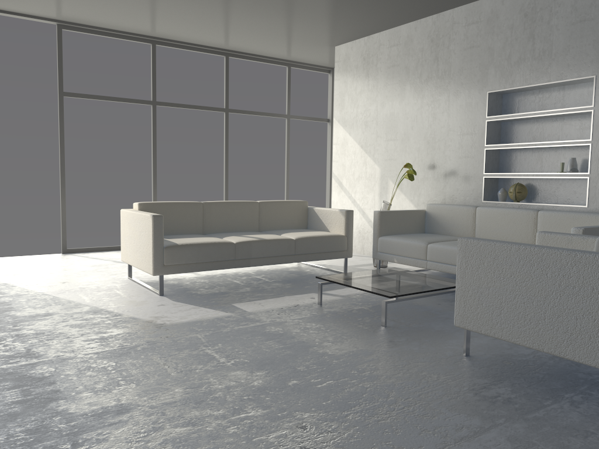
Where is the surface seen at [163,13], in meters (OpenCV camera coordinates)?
(-1.36, -2.12, 5.19)

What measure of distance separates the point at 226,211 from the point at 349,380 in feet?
8.88

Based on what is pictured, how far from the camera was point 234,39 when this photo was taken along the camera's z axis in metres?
6.12

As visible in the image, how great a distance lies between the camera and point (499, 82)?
178 inches

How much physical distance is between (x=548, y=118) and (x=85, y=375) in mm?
4038

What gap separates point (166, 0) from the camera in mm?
4809

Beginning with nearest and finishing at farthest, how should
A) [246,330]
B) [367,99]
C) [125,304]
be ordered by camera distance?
[246,330] < [125,304] < [367,99]

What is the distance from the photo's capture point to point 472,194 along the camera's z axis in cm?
481

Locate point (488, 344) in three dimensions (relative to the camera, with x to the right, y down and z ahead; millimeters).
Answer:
(1007, 639, 2759)

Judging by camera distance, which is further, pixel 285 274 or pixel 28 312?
pixel 285 274

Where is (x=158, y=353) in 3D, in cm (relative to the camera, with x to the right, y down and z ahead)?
(-69, 63, 254)

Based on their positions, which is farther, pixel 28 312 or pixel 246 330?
pixel 28 312

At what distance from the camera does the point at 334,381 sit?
2.22m

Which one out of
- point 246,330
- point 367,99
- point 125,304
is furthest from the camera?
point 367,99

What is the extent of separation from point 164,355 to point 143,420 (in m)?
0.68

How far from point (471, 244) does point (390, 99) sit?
3.52 m

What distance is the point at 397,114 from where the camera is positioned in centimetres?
555

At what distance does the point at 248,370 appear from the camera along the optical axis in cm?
232

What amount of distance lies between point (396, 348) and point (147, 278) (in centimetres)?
251

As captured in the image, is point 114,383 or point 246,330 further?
point 246,330

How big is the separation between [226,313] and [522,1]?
139 inches

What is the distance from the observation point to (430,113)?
518 cm

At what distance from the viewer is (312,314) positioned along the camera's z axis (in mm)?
3326
